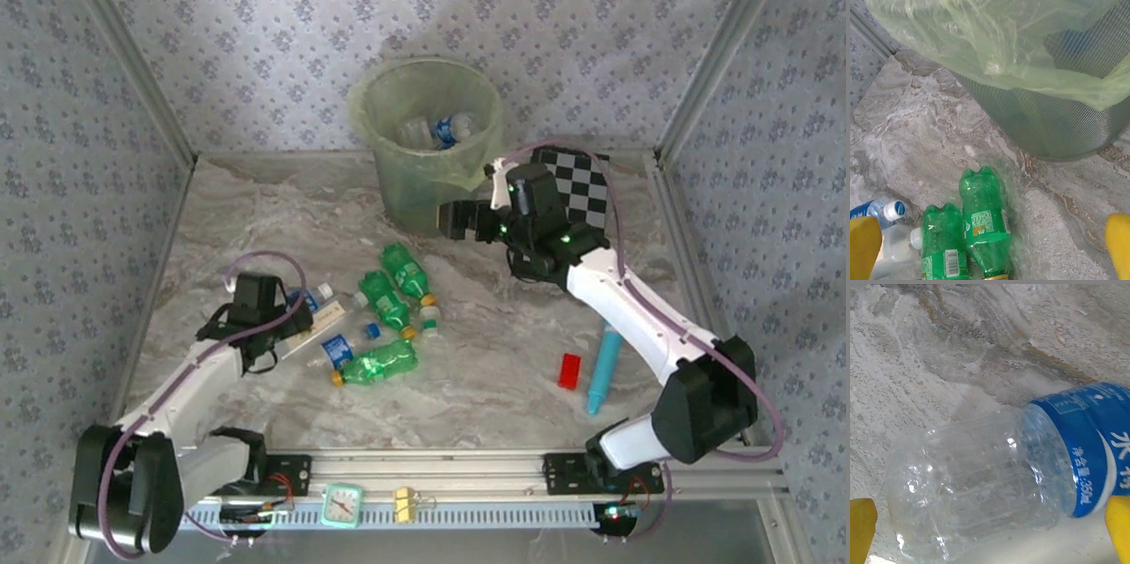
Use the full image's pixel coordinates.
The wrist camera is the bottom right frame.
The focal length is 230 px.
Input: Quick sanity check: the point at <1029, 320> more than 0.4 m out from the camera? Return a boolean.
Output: false
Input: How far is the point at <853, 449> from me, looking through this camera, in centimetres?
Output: 13.9 cm
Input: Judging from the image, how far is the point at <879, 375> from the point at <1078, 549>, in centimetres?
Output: 17.3 cm
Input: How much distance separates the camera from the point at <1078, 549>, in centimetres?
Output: 15.0 cm
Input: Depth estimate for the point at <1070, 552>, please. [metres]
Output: 0.149 m
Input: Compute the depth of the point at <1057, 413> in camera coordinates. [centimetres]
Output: 10.1 cm
